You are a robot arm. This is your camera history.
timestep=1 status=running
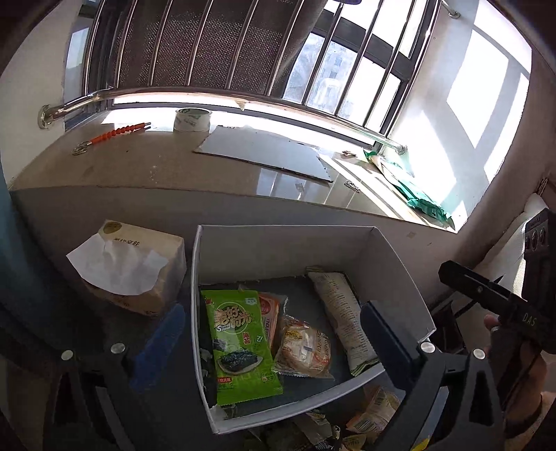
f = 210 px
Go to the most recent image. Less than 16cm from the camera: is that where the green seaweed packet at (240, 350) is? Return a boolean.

False

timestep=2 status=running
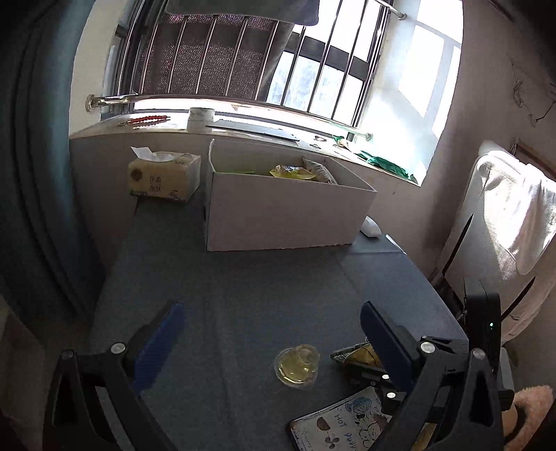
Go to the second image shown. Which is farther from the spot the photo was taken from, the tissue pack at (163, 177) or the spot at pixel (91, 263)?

The spot at pixel (91, 263).

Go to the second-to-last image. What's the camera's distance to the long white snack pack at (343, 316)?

29.5cm.

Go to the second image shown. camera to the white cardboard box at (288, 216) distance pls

30.8cm.

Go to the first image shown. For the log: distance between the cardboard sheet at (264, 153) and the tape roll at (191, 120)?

20.1cm.

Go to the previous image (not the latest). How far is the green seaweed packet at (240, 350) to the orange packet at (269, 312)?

8.1cm.

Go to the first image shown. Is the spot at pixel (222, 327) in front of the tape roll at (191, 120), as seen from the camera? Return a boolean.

True

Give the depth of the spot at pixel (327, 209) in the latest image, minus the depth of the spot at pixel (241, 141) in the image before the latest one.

-11.8cm.

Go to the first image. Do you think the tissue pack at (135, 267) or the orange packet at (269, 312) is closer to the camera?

The tissue pack.

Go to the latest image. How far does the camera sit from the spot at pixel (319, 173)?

43.8cm.

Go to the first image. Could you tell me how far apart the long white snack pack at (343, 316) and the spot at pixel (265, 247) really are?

15.6cm.

